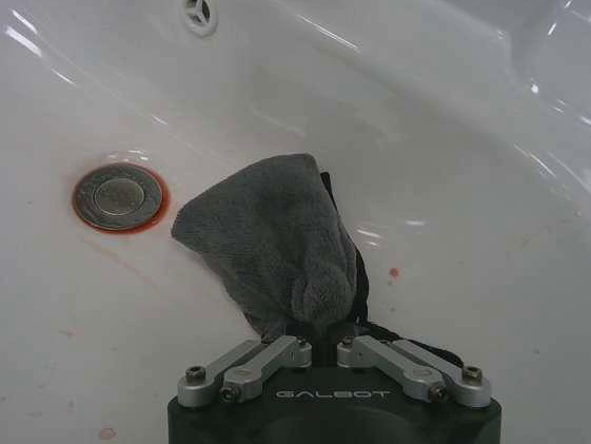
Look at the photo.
What's the camera's distance to pixel 174,92? I need it in millimeters. Format: JSON
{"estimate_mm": 306}
What's the depth to pixel 395,142? I need it in millimeters. Format: JSON
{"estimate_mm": 239}
Looking at this photo, what's the depth of pixel 71,437? I need it in millimeters. Format: JSON
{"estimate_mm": 209}
distance from camera to pixel 382,12? I need it in millimeters. Format: JSON
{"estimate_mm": 258}
How far from pixel 174,92 is pixel 395,142? I need it in millimeters. Format: JSON
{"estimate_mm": 168}
Check the photo: how much farther is pixel 22,157 than pixel 297,23? I need it in millimeters. Format: JSON
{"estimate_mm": 60}
For this image, determine the depth of pixel 259,61. I need it in millimeters. Format: JSON
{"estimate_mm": 260}
